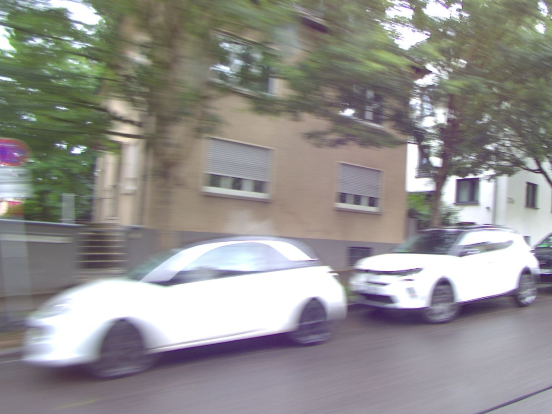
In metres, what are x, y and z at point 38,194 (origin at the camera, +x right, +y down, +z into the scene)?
(-10.67, -0.54, 19.55)

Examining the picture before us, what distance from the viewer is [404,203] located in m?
15.2

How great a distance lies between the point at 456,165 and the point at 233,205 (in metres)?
9.85

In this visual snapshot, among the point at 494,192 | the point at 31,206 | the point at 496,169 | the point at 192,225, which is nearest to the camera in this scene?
the point at 192,225

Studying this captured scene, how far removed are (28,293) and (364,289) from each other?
24.1 ft

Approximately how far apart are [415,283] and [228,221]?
6.59 metres

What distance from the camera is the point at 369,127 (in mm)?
9345

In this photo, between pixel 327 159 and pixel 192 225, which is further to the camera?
pixel 327 159

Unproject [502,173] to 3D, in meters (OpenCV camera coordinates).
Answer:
(10.49, -1.51, 17.74)

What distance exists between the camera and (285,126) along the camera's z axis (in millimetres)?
12598

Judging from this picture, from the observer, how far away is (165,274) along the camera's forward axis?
15.3 ft

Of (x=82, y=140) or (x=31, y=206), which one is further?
(x=31, y=206)

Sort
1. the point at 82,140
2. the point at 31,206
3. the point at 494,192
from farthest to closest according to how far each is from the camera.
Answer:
the point at 31,206, the point at 494,192, the point at 82,140

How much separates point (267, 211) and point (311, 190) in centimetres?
171

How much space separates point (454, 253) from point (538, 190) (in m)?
16.7

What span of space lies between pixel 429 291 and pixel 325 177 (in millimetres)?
7301

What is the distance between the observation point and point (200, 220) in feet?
37.0

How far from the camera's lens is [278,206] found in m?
12.4

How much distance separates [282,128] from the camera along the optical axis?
41.1ft

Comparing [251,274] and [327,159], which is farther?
[327,159]

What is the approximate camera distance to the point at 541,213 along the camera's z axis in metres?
19.6

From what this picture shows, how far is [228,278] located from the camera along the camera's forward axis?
16.3 feet

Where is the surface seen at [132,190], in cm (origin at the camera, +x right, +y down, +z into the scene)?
(-395, -44, 1172)
